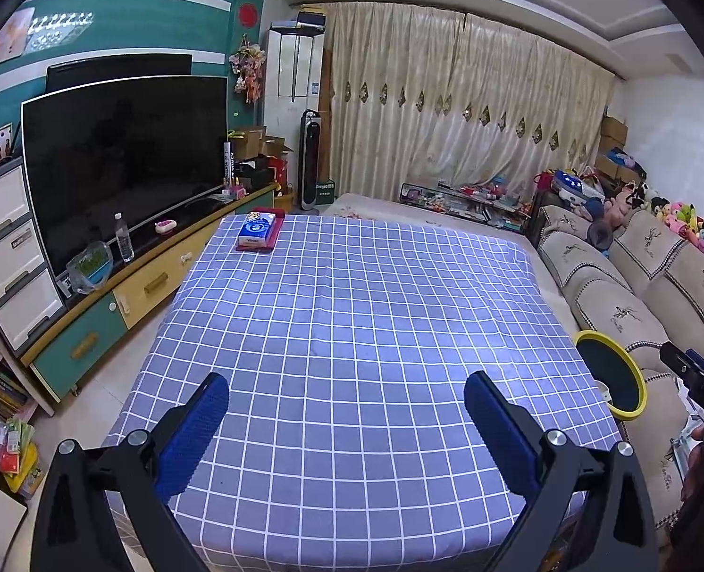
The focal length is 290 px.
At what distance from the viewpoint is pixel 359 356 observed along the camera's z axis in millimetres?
324

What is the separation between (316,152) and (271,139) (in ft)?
1.37

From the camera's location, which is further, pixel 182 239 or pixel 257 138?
pixel 257 138

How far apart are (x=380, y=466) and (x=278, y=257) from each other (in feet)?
1.22

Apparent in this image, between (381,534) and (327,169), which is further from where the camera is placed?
(327,169)

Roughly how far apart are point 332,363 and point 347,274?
184 millimetres

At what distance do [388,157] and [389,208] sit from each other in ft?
2.28

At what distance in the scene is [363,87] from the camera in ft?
7.91

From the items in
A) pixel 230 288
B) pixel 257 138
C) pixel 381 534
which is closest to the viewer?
pixel 381 534

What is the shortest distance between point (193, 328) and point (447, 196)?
8.828 feet

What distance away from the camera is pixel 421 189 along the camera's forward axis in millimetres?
2688

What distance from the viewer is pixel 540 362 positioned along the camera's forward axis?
337 mm

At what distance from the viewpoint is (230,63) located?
5.525 ft

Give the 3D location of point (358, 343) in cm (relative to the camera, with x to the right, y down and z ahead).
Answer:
(0.8, 6.8, 34.3)

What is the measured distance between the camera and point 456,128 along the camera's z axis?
2463 mm

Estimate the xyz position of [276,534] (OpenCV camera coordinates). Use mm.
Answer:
(-56, 190, 155)

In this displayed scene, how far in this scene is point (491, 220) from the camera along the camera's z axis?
2420 millimetres

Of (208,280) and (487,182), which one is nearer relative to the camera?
(208,280)

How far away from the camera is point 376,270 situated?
48.4 cm

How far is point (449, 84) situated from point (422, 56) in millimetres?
384

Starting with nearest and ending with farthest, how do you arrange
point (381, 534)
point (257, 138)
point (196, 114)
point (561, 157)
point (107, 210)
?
point (381, 534)
point (107, 210)
point (196, 114)
point (257, 138)
point (561, 157)

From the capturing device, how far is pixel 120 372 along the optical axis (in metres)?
0.97

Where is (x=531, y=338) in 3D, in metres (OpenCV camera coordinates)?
(0.274, 0.077, 0.378)
